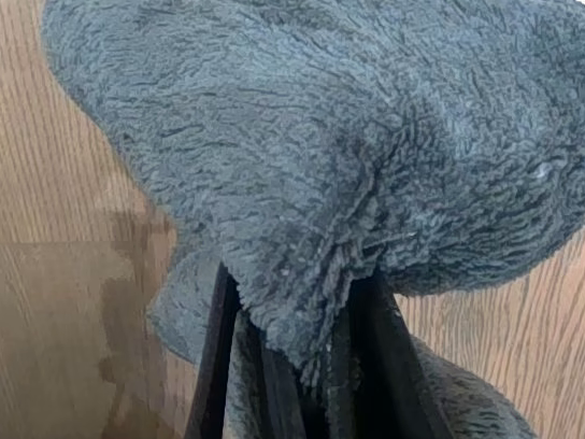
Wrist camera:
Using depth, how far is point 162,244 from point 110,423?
around 0.156 m

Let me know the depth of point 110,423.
around 0.525 m

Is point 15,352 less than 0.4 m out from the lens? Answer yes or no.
no

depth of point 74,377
around 0.514 m

